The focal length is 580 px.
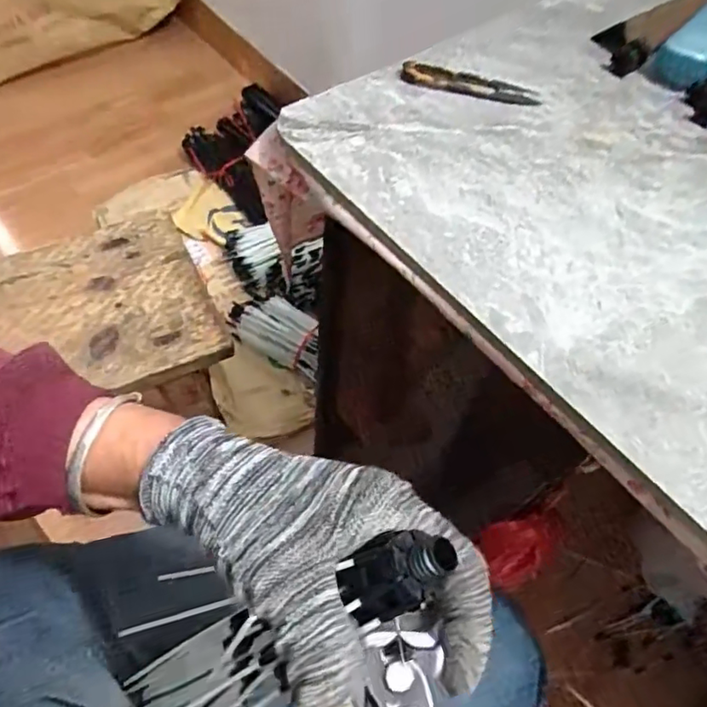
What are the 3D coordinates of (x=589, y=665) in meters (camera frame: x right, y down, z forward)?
(0.405, 0.535, 0.990)

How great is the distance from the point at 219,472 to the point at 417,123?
1.144 feet

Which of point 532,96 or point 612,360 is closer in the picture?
point 612,360

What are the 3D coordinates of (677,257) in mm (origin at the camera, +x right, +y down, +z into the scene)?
(233, -69, 416)

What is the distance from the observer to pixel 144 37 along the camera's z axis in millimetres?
2030

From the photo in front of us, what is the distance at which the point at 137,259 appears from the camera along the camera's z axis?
0.721 m

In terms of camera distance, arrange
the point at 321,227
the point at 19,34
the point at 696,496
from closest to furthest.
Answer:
the point at 696,496
the point at 321,227
the point at 19,34

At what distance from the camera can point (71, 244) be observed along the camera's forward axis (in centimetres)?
72.8

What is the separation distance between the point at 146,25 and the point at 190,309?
1.798 m

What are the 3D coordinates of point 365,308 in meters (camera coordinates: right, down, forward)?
(0.016, -0.056, 0.727)

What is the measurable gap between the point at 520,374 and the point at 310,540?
0.202 m

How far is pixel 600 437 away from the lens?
13.34 inches

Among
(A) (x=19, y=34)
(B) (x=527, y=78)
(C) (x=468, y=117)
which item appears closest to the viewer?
(C) (x=468, y=117)

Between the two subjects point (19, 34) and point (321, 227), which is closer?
point (321, 227)

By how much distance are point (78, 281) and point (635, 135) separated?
61.4 centimetres

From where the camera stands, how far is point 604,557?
42.70 inches

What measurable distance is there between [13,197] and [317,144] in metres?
1.613

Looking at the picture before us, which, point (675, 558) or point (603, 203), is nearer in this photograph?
point (603, 203)

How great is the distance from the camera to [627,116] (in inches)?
19.44

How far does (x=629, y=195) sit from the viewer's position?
1.450ft

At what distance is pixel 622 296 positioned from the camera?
1.277 ft

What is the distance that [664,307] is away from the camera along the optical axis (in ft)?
1.268

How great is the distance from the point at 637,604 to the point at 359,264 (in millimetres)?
829
